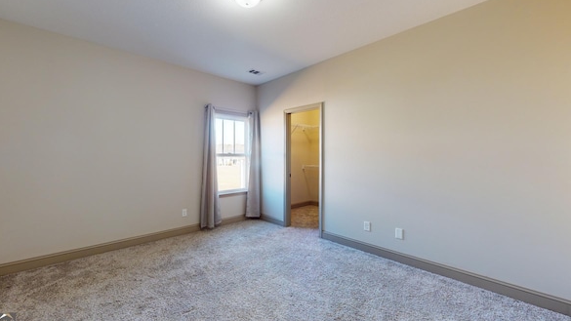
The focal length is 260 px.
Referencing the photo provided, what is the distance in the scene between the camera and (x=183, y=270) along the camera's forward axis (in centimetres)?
281

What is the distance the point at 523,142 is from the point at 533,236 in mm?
814

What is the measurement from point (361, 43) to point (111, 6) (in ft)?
9.25

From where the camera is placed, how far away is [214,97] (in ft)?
14.6

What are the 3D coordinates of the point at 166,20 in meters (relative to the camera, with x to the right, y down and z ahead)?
(-1.27, -1.49, 2.64)

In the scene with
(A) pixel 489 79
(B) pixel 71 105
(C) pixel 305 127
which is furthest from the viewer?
(C) pixel 305 127

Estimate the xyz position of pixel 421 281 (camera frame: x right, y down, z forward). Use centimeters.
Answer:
(137, 122, 268)

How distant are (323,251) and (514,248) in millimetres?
1926

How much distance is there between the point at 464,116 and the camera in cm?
264

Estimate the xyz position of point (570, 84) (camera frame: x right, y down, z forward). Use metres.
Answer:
(2.26, -0.61, 2.12)

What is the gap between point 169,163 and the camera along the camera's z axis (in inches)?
154

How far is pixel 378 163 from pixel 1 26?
14.7 feet

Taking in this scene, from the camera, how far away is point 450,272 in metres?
2.75

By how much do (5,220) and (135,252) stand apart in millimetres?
1343

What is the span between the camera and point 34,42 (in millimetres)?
2734

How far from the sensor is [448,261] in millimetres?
2782

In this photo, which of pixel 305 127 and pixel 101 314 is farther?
pixel 305 127

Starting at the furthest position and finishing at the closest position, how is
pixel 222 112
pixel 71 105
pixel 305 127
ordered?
pixel 305 127 → pixel 222 112 → pixel 71 105

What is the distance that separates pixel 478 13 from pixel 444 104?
0.89 meters

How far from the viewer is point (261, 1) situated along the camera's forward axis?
7.67ft

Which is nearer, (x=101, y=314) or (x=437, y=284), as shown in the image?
(x=101, y=314)

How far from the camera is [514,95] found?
236 cm

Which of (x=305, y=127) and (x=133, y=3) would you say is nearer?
(x=133, y=3)
